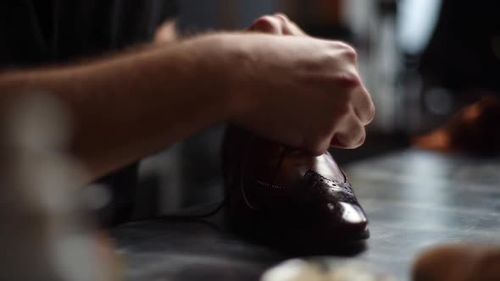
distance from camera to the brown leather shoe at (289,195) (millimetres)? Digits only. 731
